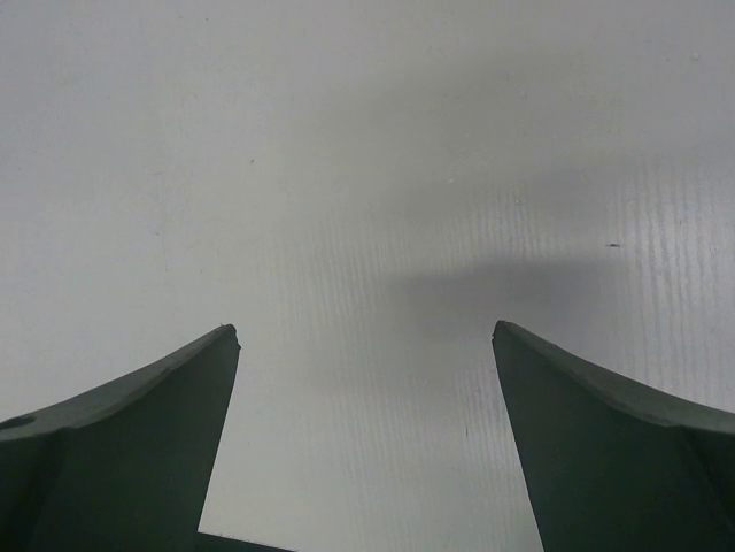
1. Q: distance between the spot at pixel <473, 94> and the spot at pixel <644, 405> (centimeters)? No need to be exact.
Straight line: 19 centimeters.
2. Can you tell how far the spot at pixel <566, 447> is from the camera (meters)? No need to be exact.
About 0.10 meters.
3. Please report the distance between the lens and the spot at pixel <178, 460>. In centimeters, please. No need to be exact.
10 centimeters.
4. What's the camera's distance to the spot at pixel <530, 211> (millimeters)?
219 millimeters, roughly.
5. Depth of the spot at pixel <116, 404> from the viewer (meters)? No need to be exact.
The depth is 0.08 meters.
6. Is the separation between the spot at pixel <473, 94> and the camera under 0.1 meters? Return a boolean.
False
